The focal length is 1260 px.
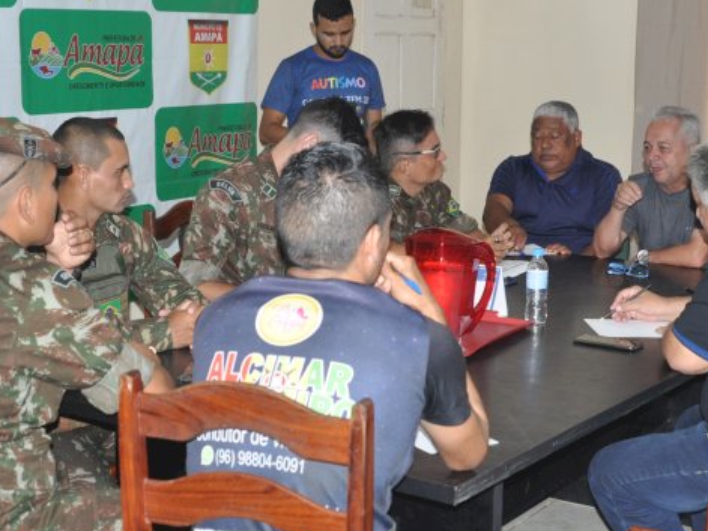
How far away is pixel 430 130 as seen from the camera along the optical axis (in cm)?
390

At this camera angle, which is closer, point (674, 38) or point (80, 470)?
point (80, 470)

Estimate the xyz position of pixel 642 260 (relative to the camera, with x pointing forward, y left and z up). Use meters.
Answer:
(3.90, -0.90, 0.01)

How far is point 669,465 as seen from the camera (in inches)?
100

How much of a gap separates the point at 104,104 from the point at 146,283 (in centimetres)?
178

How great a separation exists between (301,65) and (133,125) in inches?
33.9

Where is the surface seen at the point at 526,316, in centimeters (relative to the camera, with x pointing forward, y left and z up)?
(306, -42, -12)

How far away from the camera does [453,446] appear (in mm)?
1899

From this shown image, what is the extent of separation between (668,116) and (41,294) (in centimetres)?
275

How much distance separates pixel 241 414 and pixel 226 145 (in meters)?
3.74

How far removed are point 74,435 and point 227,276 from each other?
0.62 m

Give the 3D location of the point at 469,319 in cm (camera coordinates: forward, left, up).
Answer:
(274, -25, -12)

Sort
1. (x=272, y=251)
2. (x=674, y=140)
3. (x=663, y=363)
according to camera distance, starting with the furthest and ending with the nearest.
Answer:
(x=674, y=140) → (x=272, y=251) → (x=663, y=363)

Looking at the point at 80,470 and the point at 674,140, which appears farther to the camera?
the point at 674,140

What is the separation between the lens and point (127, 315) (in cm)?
302

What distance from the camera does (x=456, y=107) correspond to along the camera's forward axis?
22.3 feet

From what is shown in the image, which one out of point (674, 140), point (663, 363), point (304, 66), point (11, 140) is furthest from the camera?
point (304, 66)

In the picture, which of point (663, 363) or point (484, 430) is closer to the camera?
point (484, 430)

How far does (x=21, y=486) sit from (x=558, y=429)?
2.98 ft

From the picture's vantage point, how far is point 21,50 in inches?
168

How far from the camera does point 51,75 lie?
439cm

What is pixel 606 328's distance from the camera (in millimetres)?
2971

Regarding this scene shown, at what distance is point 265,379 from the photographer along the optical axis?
171 centimetres
